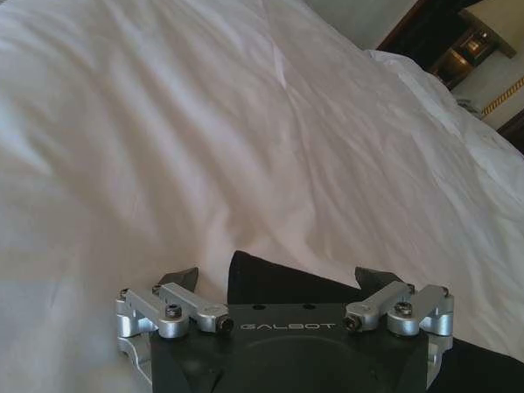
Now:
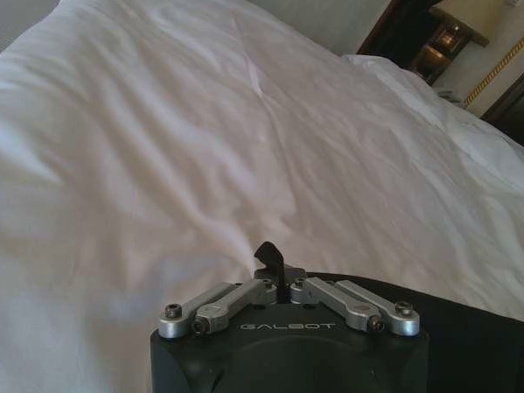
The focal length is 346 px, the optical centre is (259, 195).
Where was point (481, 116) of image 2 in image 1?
[498, 130]
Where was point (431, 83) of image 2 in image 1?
[450, 89]
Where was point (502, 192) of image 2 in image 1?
[517, 216]
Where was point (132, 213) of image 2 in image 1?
[133, 218]
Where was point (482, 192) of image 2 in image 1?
[497, 214]
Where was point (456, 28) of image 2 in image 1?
[484, 35]
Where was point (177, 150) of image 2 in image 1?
[190, 141]
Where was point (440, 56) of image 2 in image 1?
[463, 62]
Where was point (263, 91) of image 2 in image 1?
[288, 82]
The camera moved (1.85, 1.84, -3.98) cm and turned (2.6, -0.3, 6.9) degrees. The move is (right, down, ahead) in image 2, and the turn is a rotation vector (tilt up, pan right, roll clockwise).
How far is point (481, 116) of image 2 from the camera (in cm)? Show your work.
Match in image 1: (498, 130)
Lens distortion: small
Without the rotation = (498, 130) rotated by (-2.6, 0.3, -6.9) degrees = (490, 118)
Disparity in x = 490 - 481 = 9 px, too small to triangulate
Estimated depth: about 209.6 cm
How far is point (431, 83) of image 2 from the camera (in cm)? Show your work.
Match in image 1: (450, 89)
Lens distortion: small
Without the rotation = (450, 89) rotated by (-2.6, 0.3, -6.9) degrees = (437, 84)
Disparity in x = 437 - 431 = 6 px, too small to triangulate
Estimated depth: about 251.6 cm
